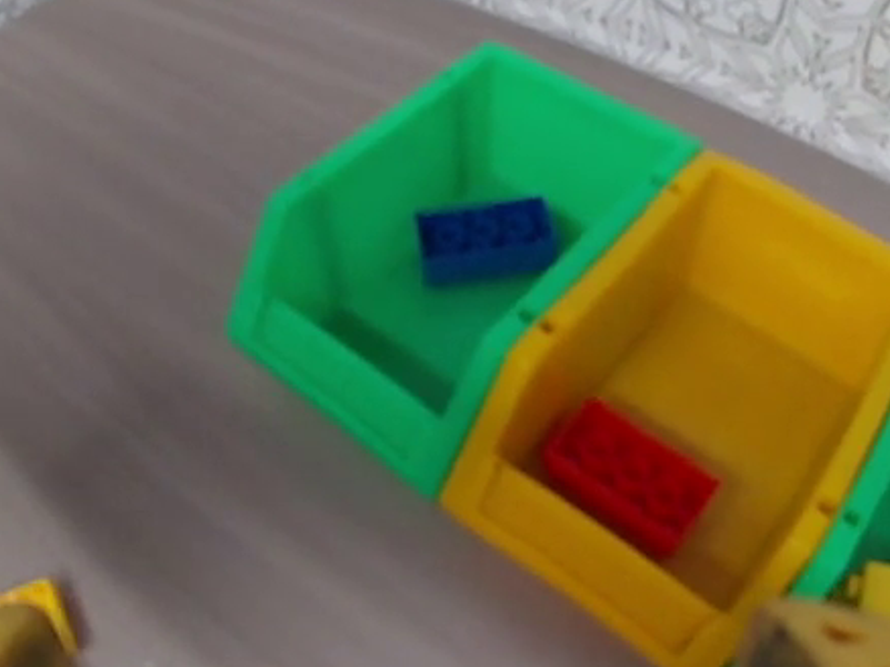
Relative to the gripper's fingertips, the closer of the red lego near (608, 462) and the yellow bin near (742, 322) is the red lego.
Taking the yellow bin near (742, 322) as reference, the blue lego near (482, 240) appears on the left side in the photo.
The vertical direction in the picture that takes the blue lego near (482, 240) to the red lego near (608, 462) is down.
